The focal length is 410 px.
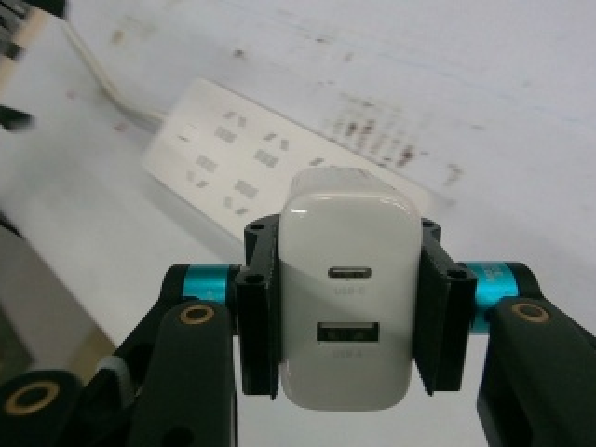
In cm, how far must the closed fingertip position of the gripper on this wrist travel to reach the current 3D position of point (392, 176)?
14.0

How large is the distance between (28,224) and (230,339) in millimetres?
426

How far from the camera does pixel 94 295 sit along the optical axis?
0.344 metres

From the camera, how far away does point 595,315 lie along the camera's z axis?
0.206 m

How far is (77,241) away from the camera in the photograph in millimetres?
369

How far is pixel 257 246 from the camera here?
0.297ft

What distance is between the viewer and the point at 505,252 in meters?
0.230

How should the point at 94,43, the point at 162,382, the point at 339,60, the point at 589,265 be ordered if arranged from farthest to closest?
the point at 94,43
the point at 339,60
the point at 589,265
the point at 162,382

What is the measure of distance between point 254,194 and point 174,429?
230 mm

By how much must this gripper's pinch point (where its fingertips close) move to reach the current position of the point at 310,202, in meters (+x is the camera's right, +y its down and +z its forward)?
(-0.006, -0.011, -0.030)

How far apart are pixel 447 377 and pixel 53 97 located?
1.628ft

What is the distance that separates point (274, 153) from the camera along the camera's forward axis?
274mm

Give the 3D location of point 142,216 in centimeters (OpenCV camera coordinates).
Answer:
(-13.3, -0.6, 34.5)

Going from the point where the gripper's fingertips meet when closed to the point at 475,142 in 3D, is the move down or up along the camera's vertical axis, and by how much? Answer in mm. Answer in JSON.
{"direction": "up", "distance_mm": 57}

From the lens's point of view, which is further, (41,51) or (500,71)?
(41,51)

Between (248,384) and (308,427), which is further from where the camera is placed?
(308,427)

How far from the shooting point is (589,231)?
217 millimetres

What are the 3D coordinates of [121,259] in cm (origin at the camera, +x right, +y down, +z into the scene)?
(-14.9, 3.1, 34.1)

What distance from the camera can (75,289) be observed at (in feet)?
1.162

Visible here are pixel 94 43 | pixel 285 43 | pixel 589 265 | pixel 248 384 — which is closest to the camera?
pixel 248 384

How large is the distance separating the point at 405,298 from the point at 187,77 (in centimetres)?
34.0

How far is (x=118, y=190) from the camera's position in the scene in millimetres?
364

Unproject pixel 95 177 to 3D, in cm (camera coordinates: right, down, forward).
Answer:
(-19.1, -4.3, 38.0)

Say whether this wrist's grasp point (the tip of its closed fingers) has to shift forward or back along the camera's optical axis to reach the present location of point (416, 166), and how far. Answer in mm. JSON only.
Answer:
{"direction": "forward", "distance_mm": 151}

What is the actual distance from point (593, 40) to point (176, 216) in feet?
1.013

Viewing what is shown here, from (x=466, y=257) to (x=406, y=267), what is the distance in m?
0.170

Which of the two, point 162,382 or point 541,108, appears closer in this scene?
point 162,382
